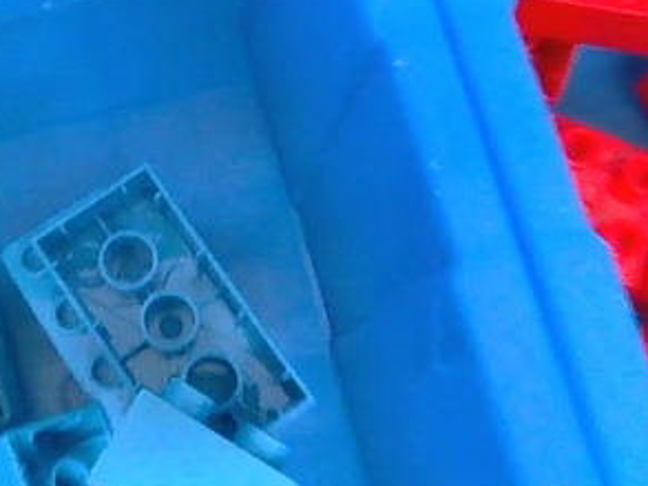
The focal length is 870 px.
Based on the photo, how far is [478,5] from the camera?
0.442 feet

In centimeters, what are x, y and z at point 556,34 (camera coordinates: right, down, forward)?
(5.6, -5.1, 22.1)

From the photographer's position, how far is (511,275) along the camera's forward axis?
12.7 centimetres

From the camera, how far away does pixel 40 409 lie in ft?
0.686

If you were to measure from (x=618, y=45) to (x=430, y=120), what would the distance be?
11.5 cm

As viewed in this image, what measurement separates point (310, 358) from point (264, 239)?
34mm

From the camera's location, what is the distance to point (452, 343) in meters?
0.133

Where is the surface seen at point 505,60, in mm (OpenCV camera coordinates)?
(26, -27, 133)

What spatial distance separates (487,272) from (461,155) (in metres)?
0.017

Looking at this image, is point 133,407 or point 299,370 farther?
point 299,370

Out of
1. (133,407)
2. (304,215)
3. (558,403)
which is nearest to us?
(558,403)

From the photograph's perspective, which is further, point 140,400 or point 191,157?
point 191,157

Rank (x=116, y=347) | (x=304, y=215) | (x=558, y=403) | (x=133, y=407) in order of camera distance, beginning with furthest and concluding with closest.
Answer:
(x=304, y=215)
(x=116, y=347)
(x=133, y=407)
(x=558, y=403)

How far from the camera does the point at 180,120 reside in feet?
0.781

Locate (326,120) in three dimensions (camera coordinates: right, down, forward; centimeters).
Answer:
(0.0, -2.5, 17.6)

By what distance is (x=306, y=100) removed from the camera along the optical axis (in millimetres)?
190

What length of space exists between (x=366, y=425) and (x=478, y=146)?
0.334ft

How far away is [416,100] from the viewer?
0.130 metres

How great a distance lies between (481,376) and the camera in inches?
4.93

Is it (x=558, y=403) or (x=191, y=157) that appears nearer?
(x=558, y=403)

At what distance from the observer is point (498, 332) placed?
0.411 ft

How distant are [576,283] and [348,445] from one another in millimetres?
114

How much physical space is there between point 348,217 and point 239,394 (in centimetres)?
4.3
